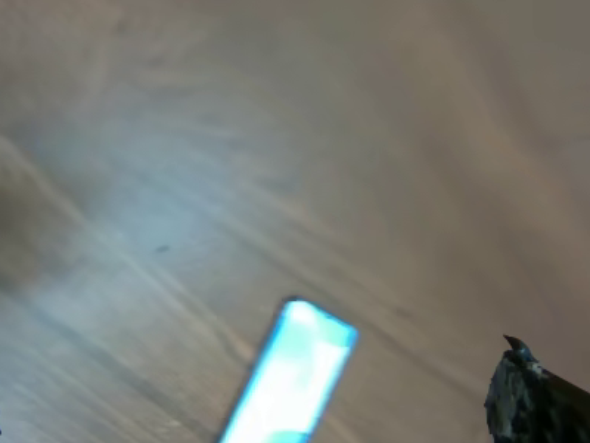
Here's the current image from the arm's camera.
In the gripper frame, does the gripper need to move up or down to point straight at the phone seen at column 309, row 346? down
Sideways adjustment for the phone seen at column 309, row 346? right by 73 millimeters
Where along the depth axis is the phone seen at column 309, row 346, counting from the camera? 423 millimeters
